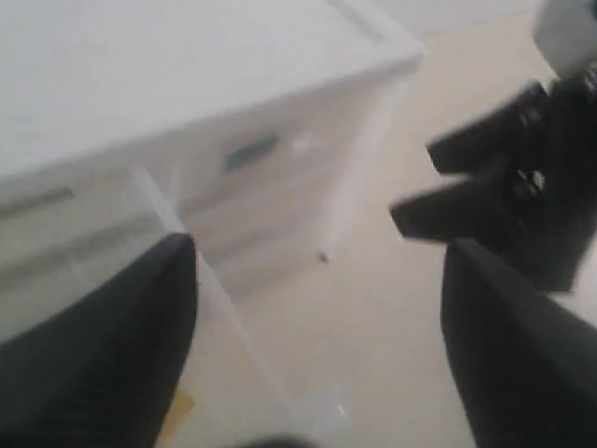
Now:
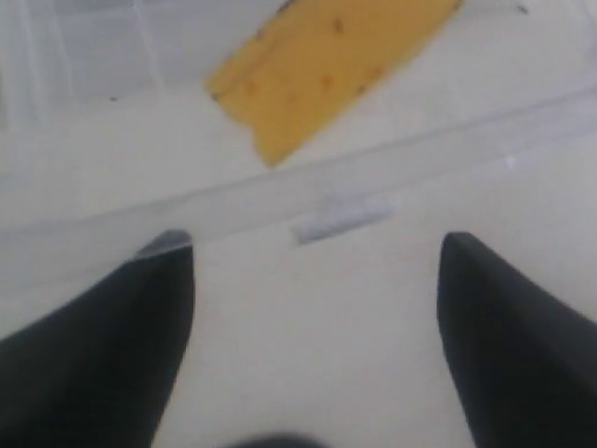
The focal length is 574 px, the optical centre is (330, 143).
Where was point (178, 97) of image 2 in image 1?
hidden
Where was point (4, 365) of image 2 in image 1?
on the gripper
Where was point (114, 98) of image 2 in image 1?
out of view
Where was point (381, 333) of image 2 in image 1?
out of view
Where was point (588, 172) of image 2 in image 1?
[390, 374]
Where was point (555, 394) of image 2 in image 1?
on the gripper
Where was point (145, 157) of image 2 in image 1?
out of view
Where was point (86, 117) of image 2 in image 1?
out of view
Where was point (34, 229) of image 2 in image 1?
out of view
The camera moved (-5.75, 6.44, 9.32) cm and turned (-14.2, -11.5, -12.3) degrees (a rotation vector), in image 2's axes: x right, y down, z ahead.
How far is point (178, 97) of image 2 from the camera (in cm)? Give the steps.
In image 1: hidden, so can't triangulate
Estimated depth ≈ 34.5 cm
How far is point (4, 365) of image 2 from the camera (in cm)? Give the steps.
In image 1: it moves with the camera, so can't triangulate
Estimated depth ≈ 6.5 cm
